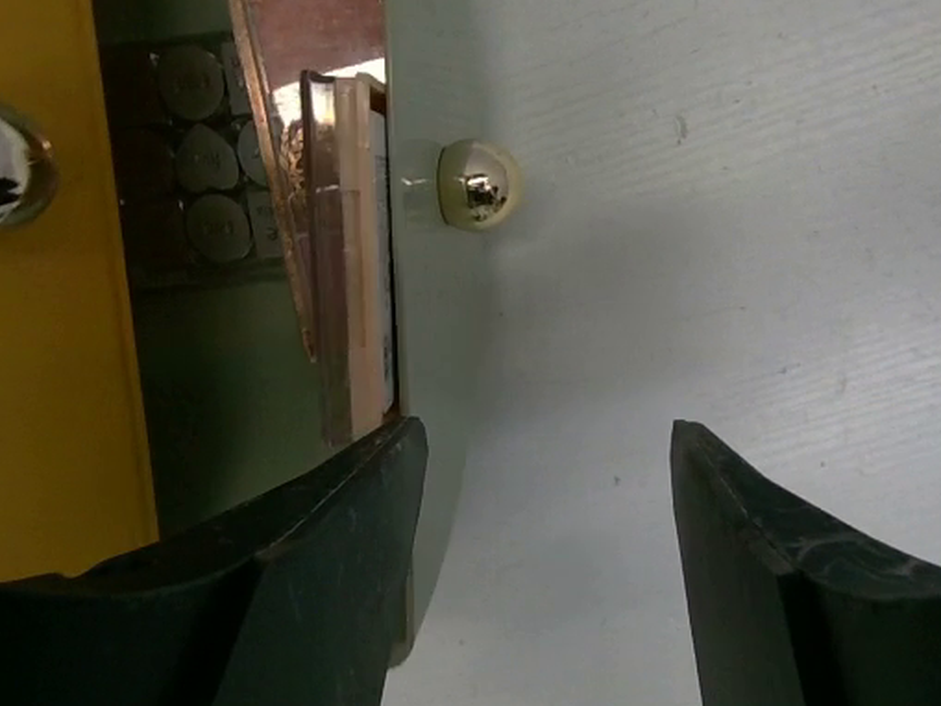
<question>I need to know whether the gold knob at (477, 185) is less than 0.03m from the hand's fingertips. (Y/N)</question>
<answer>N</answer>
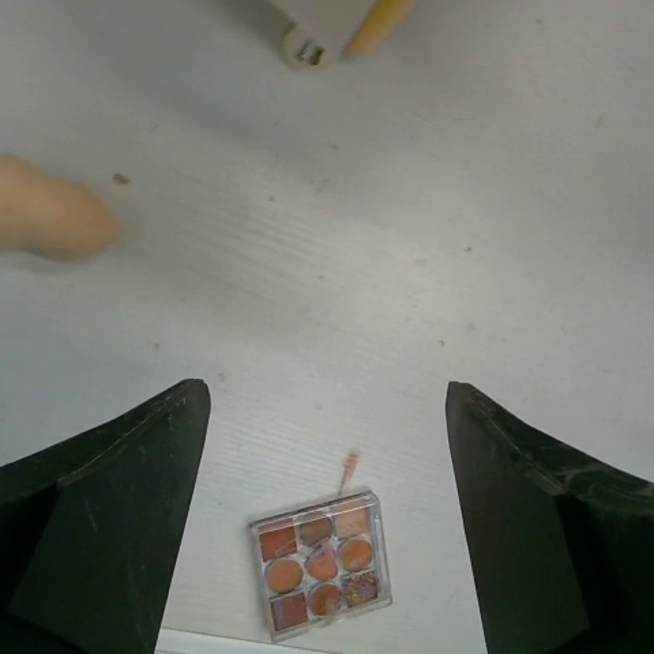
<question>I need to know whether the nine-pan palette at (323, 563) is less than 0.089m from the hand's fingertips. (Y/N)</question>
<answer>N</answer>
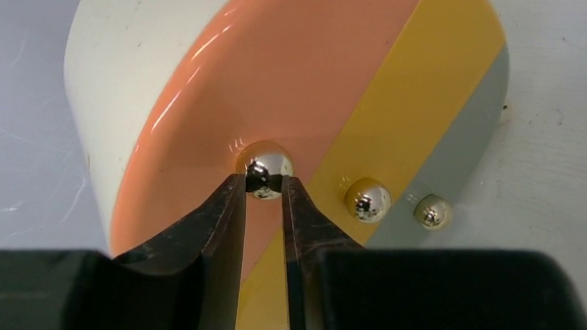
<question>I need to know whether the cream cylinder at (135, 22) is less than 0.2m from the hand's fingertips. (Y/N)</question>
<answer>Y</answer>
